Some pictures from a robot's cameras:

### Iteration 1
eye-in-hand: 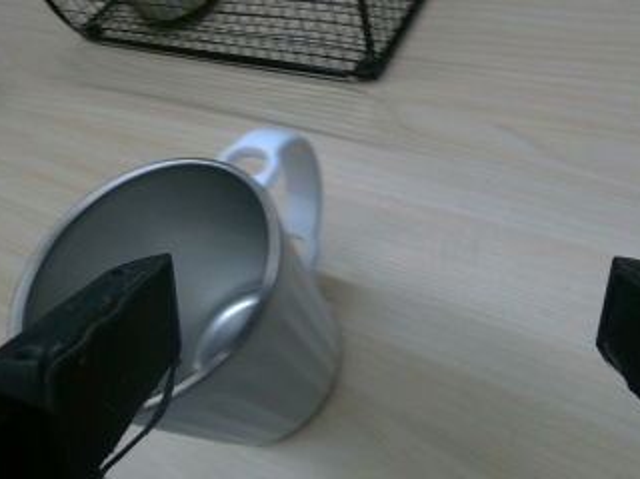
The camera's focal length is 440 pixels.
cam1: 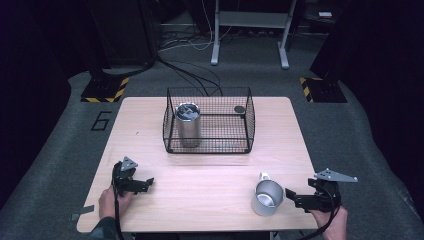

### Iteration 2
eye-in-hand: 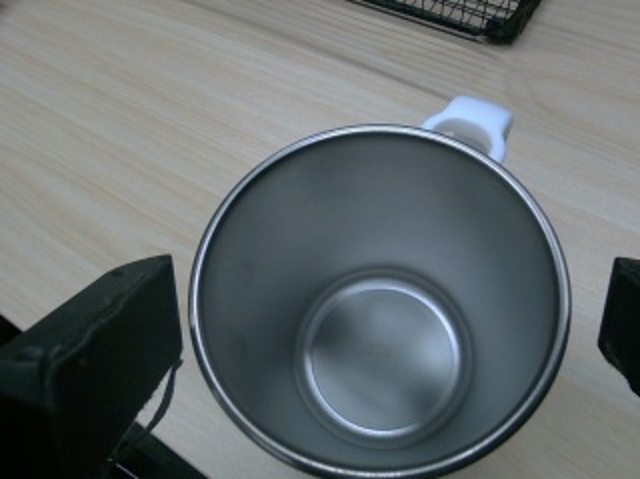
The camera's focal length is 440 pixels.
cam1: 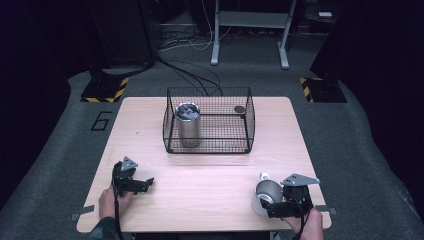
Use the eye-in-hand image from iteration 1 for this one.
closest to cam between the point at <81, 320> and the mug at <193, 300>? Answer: The point at <81, 320>
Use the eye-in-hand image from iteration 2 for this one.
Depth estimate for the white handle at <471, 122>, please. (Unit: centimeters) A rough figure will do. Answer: Roughly 13 cm
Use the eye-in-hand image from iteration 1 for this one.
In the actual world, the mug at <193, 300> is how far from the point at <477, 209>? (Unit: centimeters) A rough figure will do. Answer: Roughly 15 cm
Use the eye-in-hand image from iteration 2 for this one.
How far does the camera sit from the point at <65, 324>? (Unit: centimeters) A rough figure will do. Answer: Roughly 6 cm
